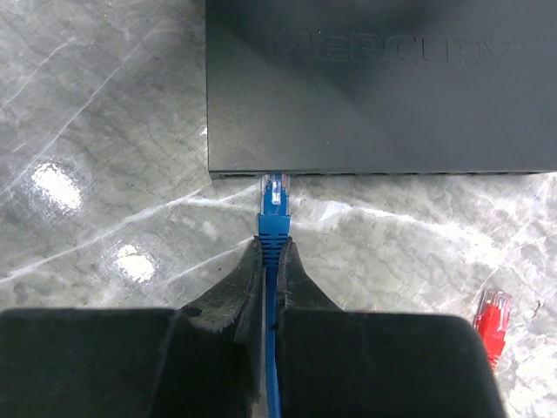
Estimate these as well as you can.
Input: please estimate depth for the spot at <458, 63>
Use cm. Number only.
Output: 14.3
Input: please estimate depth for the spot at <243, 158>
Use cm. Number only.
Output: 13.1
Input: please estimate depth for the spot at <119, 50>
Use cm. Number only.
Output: 14.5
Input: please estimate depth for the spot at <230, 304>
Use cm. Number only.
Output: 8.1
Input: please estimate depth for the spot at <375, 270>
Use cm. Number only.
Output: 16.2
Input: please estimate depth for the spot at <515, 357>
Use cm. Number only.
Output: 17.3
